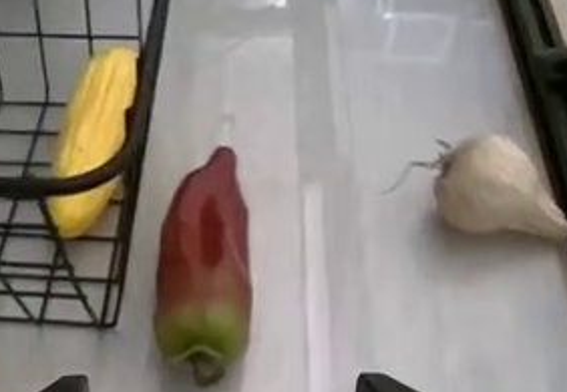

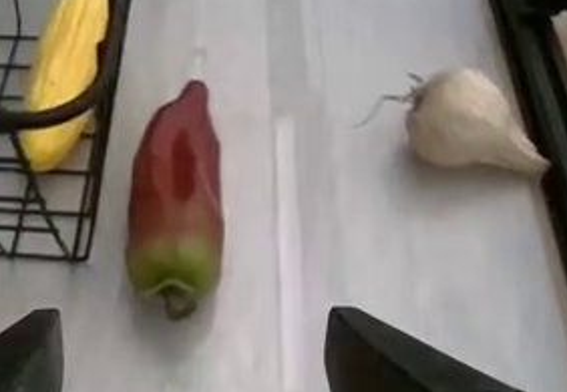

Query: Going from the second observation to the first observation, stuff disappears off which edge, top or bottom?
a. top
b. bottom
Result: b
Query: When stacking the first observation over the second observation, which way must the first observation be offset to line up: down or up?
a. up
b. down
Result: a
